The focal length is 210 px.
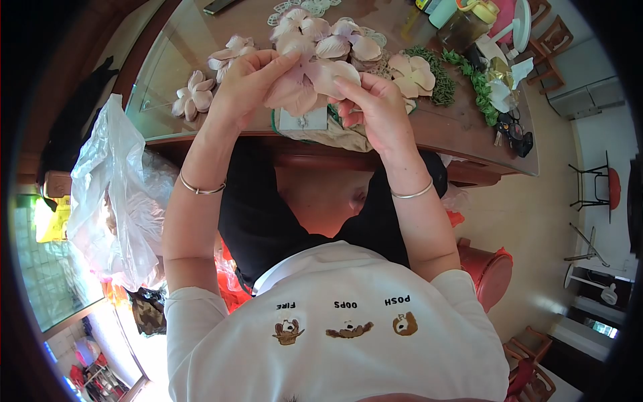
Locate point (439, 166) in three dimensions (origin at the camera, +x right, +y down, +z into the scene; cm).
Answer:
(22.9, -8.2, 38.0)

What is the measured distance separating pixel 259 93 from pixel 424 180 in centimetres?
22.1

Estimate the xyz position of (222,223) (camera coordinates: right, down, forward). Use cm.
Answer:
(-21.9, 3.5, 37.9)

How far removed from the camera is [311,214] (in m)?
0.819

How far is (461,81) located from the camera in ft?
1.212

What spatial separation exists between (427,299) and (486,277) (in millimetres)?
638

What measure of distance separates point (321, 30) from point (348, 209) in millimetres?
639

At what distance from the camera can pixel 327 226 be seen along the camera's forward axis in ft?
2.512

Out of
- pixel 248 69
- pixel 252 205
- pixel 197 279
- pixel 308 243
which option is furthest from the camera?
pixel 308 243

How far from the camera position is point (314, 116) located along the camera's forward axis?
0.322 meters

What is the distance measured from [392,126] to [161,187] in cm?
40.0

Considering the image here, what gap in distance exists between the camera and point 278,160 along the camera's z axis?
2.086 feet

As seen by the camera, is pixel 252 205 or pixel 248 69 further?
pixel 252 205

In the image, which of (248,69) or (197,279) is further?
(197,279)

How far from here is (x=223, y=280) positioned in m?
0.624

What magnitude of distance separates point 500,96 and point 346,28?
40.8 centimetres

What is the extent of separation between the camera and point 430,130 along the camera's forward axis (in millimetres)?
352

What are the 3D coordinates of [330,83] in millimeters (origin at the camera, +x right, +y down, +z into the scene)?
(1, -145, 213)

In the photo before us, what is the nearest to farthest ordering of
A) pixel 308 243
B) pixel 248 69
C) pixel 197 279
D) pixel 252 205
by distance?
pixel 248 69 < pixel 197 279 < pixel 252 205 < pixel 308 243

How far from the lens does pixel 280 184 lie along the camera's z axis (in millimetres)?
822

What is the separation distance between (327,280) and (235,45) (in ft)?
1.385

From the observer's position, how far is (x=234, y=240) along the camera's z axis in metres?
0.385

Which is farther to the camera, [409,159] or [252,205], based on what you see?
[252,205]
